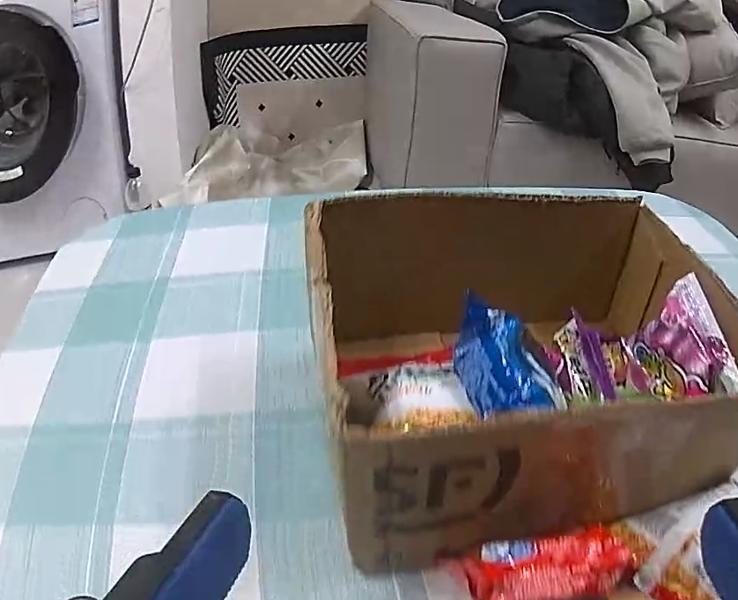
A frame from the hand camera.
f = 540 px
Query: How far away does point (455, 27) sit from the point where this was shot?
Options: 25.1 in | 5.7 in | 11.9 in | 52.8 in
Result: 52.8 in
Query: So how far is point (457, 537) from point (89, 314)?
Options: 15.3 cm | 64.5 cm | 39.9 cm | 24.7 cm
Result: 39.9 cm
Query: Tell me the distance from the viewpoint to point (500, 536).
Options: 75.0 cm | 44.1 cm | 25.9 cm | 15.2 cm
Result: 25.9 cm
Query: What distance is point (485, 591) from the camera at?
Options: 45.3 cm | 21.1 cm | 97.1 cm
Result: 21.1 cm
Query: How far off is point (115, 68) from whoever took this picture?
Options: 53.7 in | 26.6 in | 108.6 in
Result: 53.7 in
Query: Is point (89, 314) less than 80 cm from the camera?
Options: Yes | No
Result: Yes
